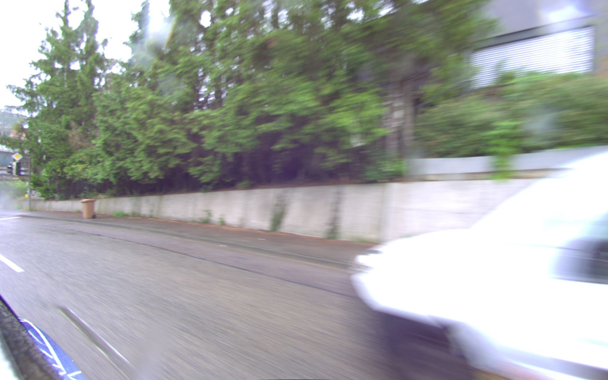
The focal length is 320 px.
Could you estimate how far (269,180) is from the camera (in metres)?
11.0

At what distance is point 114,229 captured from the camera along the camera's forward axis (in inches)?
486

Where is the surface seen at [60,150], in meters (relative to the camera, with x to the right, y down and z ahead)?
(-13.47, -2.08, 17.84)

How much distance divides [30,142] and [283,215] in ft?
68.0

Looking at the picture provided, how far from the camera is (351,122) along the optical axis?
6.41 metres

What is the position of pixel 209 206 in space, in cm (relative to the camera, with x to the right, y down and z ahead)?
(-349, 68, 1225)

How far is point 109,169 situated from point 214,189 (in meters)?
5.08

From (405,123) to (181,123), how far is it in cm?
765

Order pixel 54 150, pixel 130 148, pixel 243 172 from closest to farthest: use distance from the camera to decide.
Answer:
pixel 243 172 → pixel 130 148 → pixel 54 150

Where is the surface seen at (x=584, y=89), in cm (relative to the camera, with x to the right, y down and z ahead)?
(506, -171, 561)

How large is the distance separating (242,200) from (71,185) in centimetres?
1516

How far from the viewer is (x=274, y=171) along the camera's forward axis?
33.5ft

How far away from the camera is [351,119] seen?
6.44 meters

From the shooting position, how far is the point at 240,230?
34.7 feet

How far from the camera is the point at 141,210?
1541cm

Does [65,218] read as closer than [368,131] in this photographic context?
No

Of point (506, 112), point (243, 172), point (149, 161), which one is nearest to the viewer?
point (506, 112)

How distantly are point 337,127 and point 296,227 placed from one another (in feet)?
11.8

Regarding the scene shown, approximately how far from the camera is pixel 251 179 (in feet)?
36.8

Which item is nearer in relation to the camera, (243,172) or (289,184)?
(289,184)

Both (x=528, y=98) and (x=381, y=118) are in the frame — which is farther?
(x=528, y=98)

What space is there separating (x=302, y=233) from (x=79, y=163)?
15.5m

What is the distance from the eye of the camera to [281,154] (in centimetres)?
959
